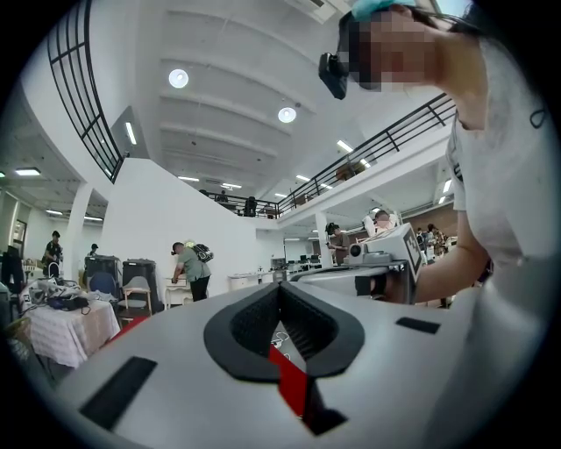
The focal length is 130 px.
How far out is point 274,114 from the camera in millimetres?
3651

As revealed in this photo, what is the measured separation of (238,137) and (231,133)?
0.297m

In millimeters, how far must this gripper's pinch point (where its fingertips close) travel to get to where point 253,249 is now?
3599

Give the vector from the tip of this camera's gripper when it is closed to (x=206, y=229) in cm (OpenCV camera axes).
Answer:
(-169.2, 11.6, 270.9)

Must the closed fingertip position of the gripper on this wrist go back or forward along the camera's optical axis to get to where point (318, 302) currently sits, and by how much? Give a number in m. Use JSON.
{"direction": "back", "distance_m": 0.040}

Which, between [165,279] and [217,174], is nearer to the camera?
[165,279]

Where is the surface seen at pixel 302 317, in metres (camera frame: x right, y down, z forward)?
(0.015, 0.063, 0.076)

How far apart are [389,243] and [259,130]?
531.1cm

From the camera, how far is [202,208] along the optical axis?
9.572 feet

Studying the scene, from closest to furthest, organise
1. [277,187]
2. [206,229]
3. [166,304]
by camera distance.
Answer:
[166,304] → [206,229] → [277,187]

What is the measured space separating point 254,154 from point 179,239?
444.1 cm

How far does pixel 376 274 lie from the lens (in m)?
0.130

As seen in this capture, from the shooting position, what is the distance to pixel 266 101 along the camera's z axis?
3218 mm

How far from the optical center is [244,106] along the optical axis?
3305mm

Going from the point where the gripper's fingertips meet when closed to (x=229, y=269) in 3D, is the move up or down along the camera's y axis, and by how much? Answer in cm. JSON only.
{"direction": "down", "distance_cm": 105.4}

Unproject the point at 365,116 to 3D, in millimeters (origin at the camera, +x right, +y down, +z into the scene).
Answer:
(2499, -3068, 2806)

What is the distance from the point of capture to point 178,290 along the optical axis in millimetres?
1954

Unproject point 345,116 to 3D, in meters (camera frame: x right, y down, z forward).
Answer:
(2.038, -3.264, 3.176)

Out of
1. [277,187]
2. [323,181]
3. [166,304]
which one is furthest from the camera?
[277,187]

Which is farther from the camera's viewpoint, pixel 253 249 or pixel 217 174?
pixel 217 174

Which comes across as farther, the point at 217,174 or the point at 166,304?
the point at 217,174

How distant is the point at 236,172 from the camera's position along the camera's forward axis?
5.961 meters

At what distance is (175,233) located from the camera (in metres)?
2.373

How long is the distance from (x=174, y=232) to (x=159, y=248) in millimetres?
463

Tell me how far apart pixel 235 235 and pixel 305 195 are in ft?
9.724

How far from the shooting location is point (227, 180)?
6.347 meters

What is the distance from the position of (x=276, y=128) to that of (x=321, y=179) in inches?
95.89
